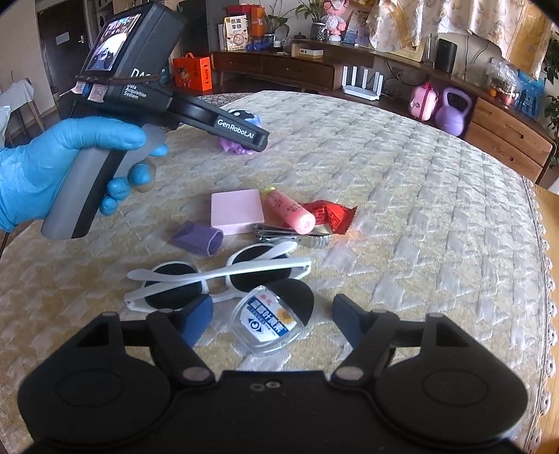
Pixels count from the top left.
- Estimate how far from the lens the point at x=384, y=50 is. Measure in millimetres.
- 1198 mm.
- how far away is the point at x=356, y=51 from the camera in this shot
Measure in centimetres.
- 121.2 cm.
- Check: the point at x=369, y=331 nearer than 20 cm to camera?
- Yep.
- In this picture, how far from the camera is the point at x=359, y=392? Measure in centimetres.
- 5.0 cm.
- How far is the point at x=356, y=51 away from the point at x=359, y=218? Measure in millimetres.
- 1545 mm.
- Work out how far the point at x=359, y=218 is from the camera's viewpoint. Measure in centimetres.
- 21.9 cm.
